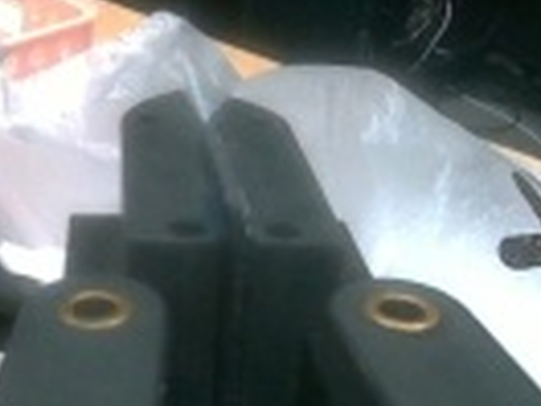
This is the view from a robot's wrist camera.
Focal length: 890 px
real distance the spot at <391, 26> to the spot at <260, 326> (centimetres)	193.2
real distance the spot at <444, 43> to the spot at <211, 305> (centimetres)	202.3
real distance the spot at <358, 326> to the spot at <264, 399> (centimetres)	1.7
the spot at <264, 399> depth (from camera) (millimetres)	85
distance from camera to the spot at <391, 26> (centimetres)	195.8
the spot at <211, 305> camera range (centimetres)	8.4
